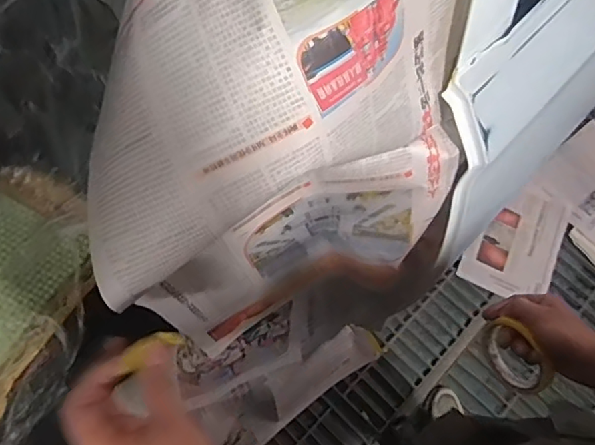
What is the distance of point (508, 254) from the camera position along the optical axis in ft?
5.26

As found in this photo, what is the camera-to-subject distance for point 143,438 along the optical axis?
34.2 cm

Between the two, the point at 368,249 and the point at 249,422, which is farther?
the point at 249,422

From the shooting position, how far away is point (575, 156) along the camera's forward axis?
5.488ft

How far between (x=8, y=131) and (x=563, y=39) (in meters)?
0.84

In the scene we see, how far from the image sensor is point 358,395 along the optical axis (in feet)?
4.76

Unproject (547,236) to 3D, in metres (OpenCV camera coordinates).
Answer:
(0.766, 0.042, 1.631)

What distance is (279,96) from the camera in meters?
0.34

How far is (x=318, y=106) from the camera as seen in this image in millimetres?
355

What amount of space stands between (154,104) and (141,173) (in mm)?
49

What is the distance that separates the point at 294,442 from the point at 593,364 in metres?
1.04

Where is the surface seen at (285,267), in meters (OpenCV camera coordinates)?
(-0.014, 0.052, 0.620)

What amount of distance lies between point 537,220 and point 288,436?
3.232ft

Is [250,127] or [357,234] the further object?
[357,234]

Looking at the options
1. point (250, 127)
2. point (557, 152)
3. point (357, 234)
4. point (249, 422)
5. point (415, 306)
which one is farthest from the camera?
point (557, 152)

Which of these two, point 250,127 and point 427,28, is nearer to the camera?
point 250,127

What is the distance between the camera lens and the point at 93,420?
0.34 meters

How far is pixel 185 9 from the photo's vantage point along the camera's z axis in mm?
342

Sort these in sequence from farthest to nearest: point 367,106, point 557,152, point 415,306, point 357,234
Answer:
point 557,152 → point 415,306 → point 357,234 → point 367,106

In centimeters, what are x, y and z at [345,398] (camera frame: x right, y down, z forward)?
(13.2, 48.0, 145.2)

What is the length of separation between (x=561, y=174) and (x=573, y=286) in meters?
0.35

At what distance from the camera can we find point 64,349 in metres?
0.81

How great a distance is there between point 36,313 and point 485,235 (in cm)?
124.8
